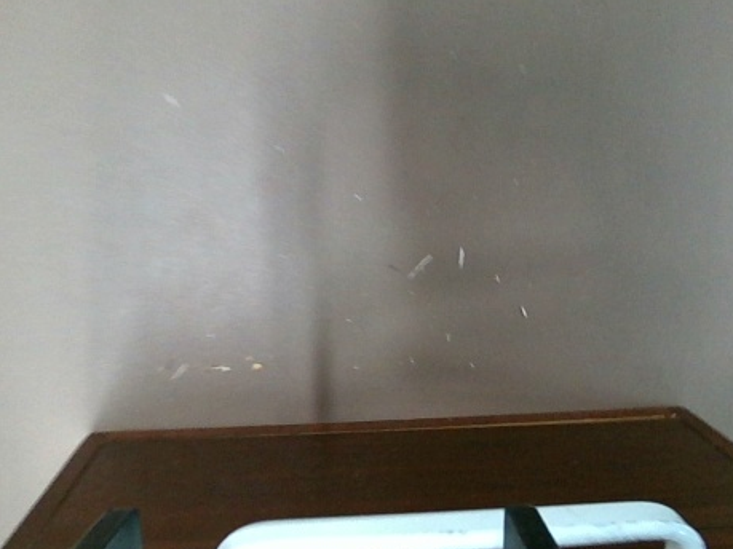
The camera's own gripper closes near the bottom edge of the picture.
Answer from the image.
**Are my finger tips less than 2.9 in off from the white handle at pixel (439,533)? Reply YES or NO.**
YES

